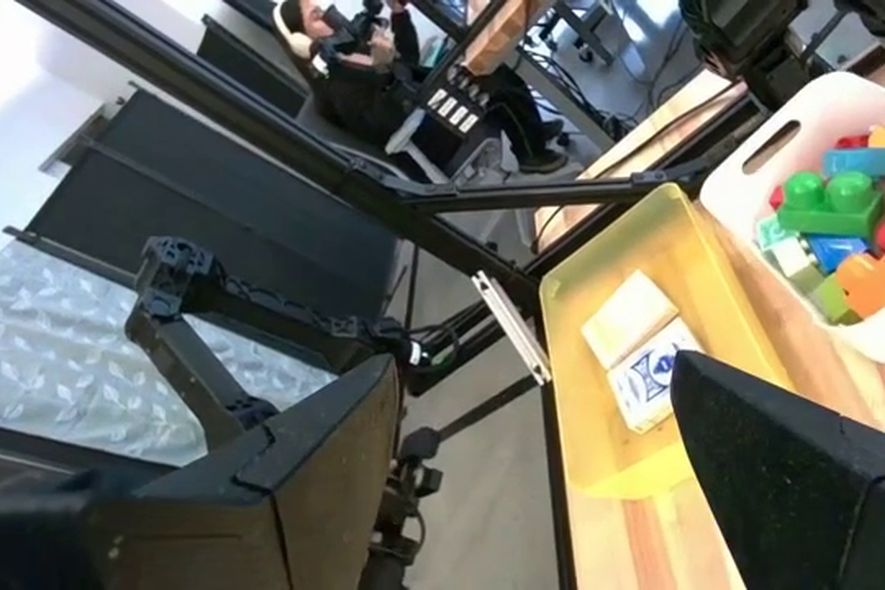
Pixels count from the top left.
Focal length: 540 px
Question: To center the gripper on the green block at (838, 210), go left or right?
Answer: Right.

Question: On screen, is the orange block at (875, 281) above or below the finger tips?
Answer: Above.

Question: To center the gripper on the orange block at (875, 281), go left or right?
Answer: Right.

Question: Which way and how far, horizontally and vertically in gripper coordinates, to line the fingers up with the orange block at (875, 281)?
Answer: Right 229mm and down 56mm.

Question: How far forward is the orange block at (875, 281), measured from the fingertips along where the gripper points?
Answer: 220mm.

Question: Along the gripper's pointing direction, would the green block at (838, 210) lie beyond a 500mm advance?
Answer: No.

